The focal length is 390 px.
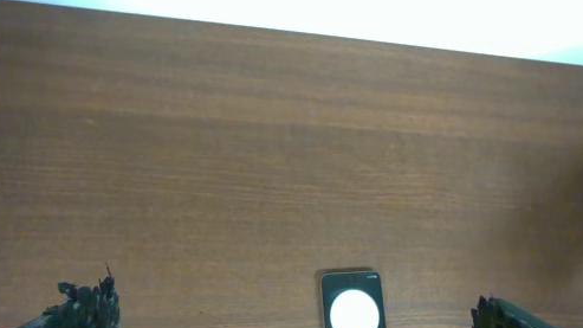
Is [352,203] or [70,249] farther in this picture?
[352,203]

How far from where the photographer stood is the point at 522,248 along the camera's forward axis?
1.603ft

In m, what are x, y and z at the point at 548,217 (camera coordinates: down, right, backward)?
(0.073, 0.355, -0.512)

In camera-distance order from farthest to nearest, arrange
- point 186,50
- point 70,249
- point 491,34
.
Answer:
1. point 491,34
2. point 186,50
3. point 70,249

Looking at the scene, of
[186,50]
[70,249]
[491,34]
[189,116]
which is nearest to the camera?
[70,249]

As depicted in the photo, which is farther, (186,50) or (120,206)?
(186,50)

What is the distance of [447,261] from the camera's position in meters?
0.47

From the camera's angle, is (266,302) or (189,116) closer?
(266,302)

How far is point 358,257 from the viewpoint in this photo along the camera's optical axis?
45.2 centimetres

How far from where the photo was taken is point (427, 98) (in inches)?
21.77

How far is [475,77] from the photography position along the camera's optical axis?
58.2cm

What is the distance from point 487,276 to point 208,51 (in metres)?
0.47

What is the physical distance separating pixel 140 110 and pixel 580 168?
62.2 centimetres

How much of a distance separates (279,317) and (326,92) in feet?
0.97

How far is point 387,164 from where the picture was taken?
1.656 feet

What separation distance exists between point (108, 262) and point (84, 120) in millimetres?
173

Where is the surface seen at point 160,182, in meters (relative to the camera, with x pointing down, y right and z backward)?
(0.022, -0.152, -0.450)

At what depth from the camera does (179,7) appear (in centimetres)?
52.0

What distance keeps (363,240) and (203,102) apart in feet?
0.87

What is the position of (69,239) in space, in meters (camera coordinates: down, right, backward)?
(0.081, -0.237, -0.412)

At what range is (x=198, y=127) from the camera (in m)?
0.48

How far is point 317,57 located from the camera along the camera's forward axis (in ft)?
1.80

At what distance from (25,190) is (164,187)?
5.75 inches
